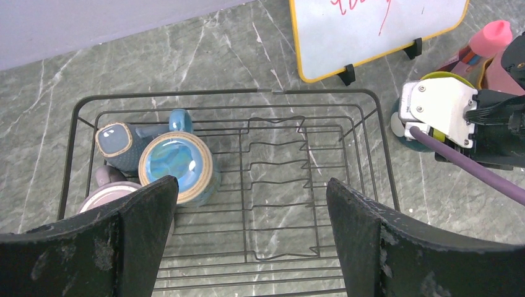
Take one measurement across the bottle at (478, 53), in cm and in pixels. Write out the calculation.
True size ≈ 4.0 cm
Edge pixels: (468, 41), (484, 60)
Apparent size = √((484 - 468)² + (60 - 41)²) = 25 px
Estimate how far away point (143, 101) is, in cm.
46.8
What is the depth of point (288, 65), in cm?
50.1
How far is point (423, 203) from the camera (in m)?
0.442
